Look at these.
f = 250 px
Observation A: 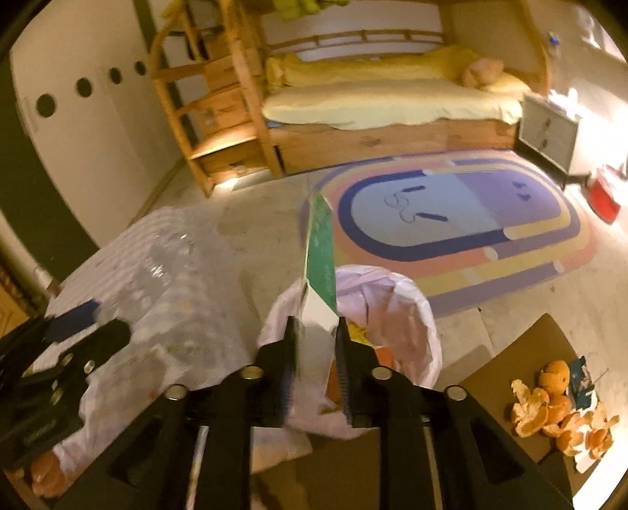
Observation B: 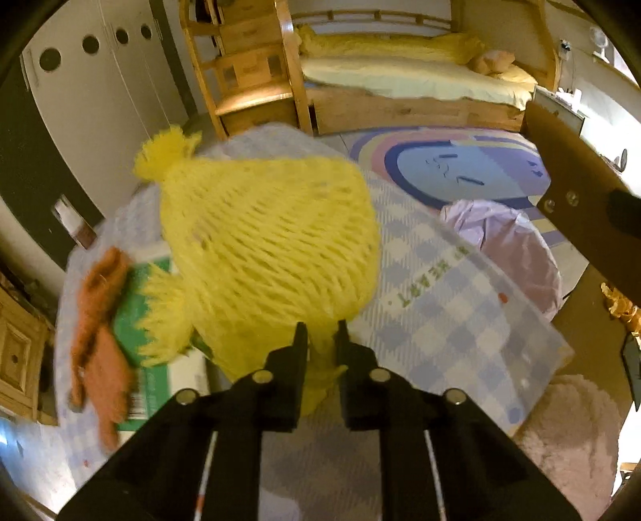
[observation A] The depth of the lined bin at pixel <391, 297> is 39.1 cm.
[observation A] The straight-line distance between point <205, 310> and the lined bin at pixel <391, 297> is 28.5 cm.
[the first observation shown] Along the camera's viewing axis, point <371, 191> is 105.1 cm out.
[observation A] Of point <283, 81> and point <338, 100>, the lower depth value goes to point <338, 100>.
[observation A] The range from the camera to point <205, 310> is 29.8 cm.
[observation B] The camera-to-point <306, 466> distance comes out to 9.9 cm.
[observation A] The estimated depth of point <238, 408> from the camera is 6.1 cm.
